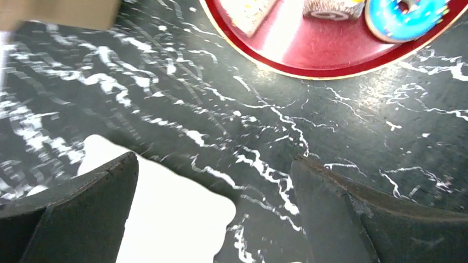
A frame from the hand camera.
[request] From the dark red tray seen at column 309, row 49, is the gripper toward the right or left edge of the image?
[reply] Left.
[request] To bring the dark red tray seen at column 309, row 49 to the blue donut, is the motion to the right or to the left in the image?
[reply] Right.
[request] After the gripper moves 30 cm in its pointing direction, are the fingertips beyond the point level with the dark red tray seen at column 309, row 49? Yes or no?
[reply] Yes.
